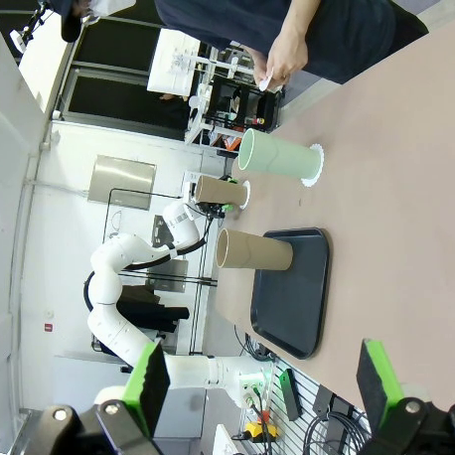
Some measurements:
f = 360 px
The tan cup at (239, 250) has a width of 7 centimeters.
